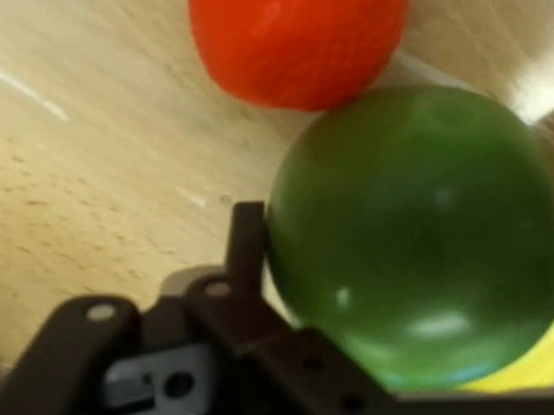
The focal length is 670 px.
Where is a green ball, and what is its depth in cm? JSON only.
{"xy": [420, 208], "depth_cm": 13.0}
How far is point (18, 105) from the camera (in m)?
0.175
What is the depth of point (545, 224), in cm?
13.4
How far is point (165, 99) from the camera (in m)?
0.173
